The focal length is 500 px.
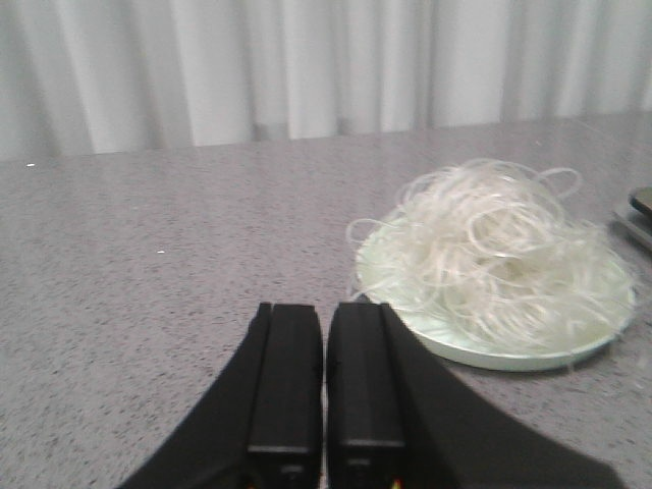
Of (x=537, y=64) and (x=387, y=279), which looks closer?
(x=387, y=279)

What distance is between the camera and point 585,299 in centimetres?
29.2

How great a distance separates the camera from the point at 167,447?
0.067 m

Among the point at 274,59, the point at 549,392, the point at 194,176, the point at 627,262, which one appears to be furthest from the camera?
the point at 274,59

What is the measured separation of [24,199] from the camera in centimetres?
54.8

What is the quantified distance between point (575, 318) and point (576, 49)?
529 mm

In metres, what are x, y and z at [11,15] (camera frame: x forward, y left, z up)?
(0.612, 0.384, 0.251)

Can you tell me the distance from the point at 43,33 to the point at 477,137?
0.568 meters

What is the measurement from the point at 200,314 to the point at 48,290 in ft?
0.429

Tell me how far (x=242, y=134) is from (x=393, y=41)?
23.6 cm

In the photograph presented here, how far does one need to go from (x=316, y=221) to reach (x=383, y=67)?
29.4 centimetres

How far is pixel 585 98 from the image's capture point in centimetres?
72.7

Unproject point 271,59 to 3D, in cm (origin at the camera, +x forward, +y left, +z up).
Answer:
(67.2, 7.4, 21.8)

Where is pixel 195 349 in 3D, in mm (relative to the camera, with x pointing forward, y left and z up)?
(324, 85, -83)

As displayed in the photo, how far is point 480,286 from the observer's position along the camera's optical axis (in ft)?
0.994

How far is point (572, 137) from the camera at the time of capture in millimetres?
653

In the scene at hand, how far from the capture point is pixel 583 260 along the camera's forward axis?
0.305 meters

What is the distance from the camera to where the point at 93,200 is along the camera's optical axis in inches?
21.20

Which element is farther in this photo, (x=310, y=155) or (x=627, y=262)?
(x=310, y=155)

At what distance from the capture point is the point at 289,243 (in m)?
0.439

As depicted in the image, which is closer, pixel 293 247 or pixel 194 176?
pixel 293 247

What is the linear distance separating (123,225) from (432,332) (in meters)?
0.321

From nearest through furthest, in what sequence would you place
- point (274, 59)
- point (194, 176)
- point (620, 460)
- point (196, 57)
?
point (620, 460)
point (194, 176)
point (196, 57)
point (274, 59)
